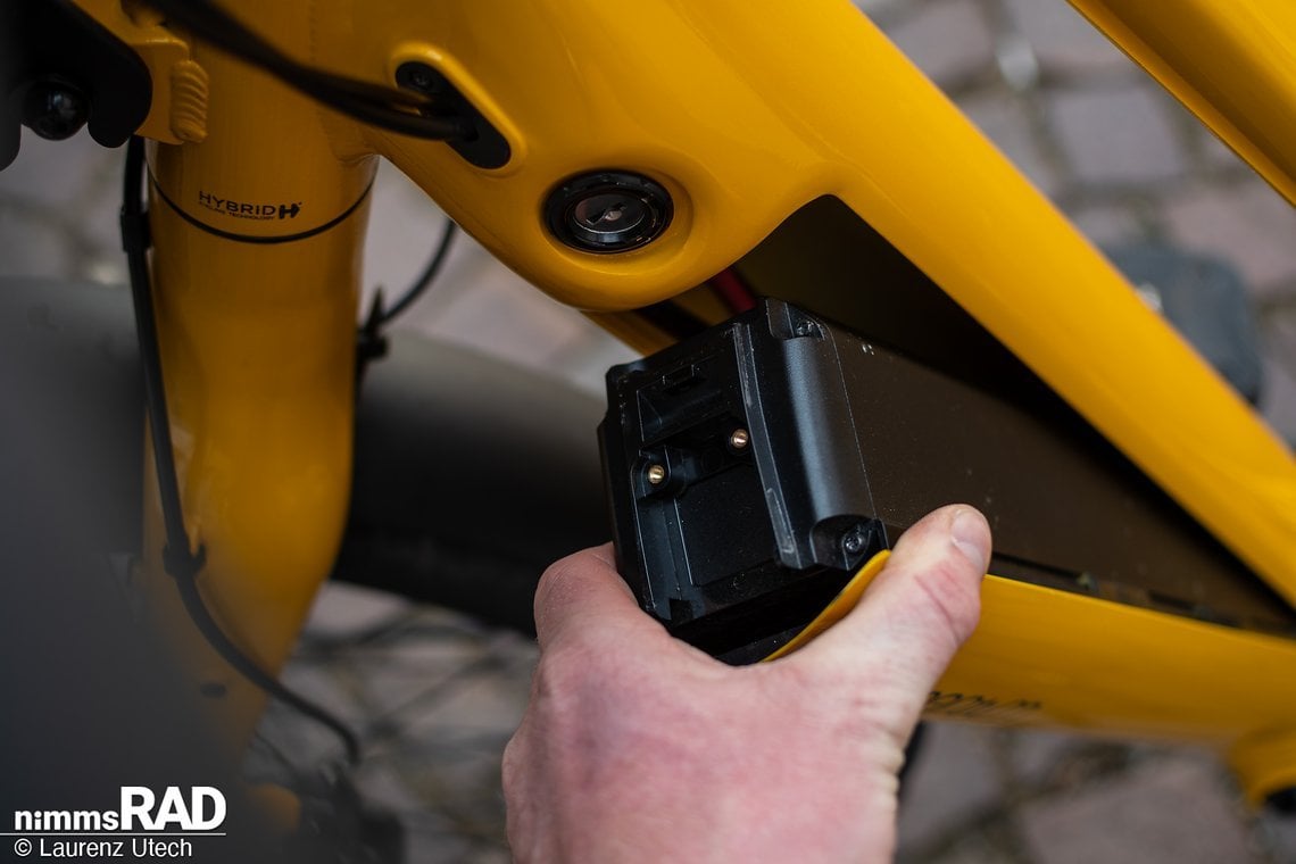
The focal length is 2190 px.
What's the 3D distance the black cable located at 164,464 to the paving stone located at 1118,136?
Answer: 82.7cm
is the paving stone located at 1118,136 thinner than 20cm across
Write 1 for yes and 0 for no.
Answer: 1
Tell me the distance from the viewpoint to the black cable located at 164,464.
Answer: 72.3cm
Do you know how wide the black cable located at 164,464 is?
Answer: 0.5cm
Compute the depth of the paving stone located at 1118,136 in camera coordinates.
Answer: 138.4cm
